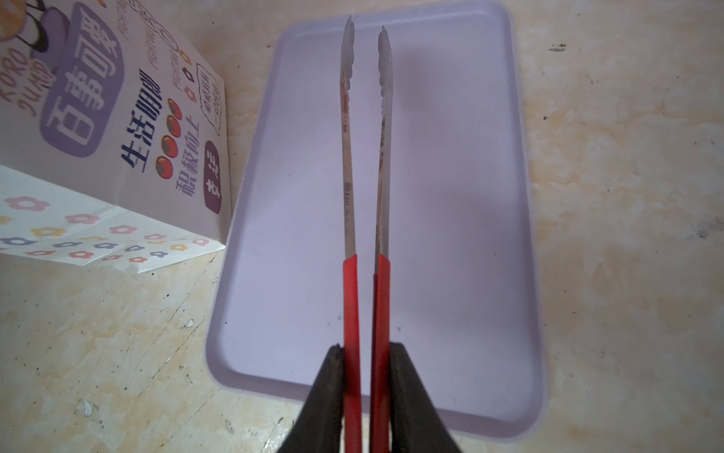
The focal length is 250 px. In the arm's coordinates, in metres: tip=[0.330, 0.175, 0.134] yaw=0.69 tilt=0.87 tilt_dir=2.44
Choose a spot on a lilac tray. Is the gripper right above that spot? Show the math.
Lilac tray: pixel (464, 302)
Where the gripper would land: (364, 366)
Error right in the image ≈ 0.055 m
Error up in the image ≈ 0.029 m
Image right, in the arm's axes = (cos(yaw), sin(yaw)) = (cos(0.69), sin(0.69)) = (0.771, 0.637)
Image up, in the arm's axes = (-sin(yaw), cos(yaw)) = (-0.637, 0.771)
Move = error right * image right + error up * image up = 0.055 * (0.771, 0.637) + 0.029 * (-0.637, 0.771) = (0.024, 0.057) m
Goal = tip + move = (0.330, 0.175) + (0.024, 0.057) = (0.354, 0.232) m
Length of the move = sqrt(0.024^2 + 0.057^2) = 0.062 m
Lined up (within 0.02 m)? 0.062 >= 0.02, so no
